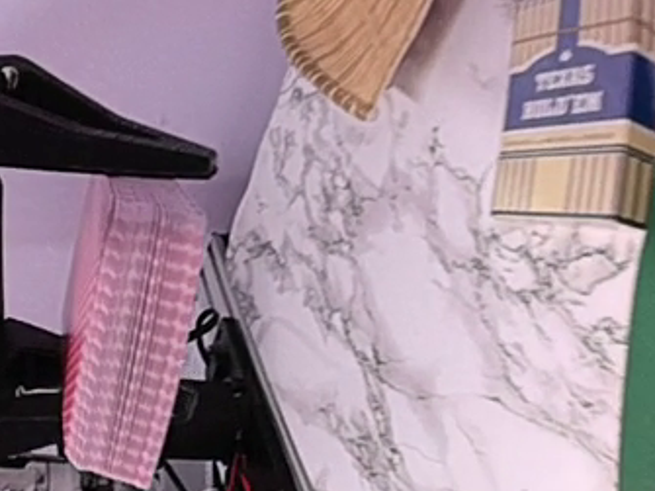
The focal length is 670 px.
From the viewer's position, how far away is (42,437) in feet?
0.524

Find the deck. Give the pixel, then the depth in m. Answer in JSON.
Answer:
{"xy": [137, 331], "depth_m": 0.127}

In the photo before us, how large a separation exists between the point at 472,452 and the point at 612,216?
0.126 meters

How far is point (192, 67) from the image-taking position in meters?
0.581

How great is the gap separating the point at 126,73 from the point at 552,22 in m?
0.424

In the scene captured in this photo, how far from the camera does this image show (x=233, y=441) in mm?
486

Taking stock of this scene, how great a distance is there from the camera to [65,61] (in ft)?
1.775

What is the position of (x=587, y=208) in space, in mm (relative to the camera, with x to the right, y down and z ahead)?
(86, -12, 212)

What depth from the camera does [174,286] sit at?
12.5 cm

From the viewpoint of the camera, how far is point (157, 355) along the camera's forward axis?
5.05 inches

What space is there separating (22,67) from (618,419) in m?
0.216

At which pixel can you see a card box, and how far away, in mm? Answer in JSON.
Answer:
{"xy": [581, 96], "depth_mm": 221}

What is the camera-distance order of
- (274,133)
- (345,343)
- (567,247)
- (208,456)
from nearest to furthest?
(567,247)
(345,343)
(208,456)
(274,133)

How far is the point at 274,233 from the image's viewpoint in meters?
0.522

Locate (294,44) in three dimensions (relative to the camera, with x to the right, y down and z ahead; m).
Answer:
(-0.023, -0.140, 0.455)

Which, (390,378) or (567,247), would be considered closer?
(567,247)

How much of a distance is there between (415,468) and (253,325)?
249 millimetres

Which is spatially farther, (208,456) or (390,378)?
(208,456)

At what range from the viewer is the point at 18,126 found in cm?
13.7
